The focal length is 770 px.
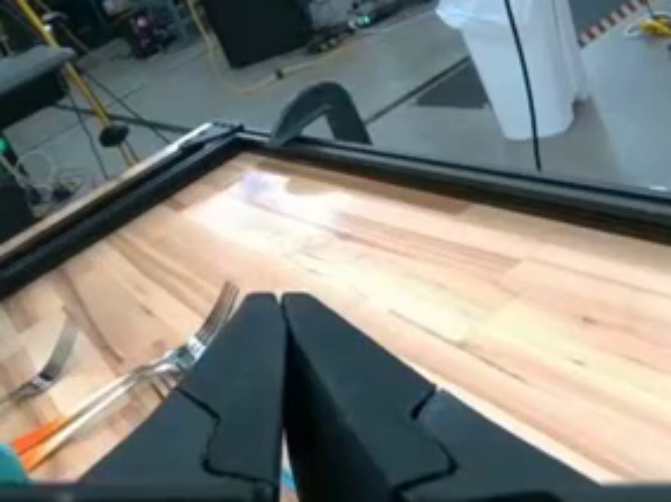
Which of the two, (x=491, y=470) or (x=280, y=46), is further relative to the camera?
(x=280, y=46)

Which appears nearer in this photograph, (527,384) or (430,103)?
(527,384)

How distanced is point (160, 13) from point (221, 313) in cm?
507.7

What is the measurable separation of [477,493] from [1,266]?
0.775m

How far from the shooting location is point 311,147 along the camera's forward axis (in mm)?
697

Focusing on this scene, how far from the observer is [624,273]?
0.408m

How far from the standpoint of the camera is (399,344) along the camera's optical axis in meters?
0.426

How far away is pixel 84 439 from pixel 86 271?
264 mm

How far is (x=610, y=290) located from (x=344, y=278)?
166 mm

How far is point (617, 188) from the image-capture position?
0.456 meters

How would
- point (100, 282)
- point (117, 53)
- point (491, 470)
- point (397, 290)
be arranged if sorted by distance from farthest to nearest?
point (117, 53), point (100, 282), point (397, 290), point (491, 470)

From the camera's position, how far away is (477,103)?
116.41 inches

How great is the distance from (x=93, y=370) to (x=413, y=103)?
283.4 cm

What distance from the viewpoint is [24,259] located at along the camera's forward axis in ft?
2.429

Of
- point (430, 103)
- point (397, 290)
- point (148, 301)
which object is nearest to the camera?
point (397, 290)

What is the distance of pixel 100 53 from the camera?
5.429m

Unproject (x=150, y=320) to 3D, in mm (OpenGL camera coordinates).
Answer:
(-137, -51, -556)

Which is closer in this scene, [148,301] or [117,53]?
[148,301]

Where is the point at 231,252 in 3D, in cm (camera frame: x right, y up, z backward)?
(-8.4, -0.1, -60.7)

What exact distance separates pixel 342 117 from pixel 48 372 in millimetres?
377

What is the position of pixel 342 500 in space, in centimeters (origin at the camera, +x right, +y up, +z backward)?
(0.0, -2.4, -7.9)

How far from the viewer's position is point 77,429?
0.465 m

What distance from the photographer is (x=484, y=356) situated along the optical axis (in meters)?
0.392
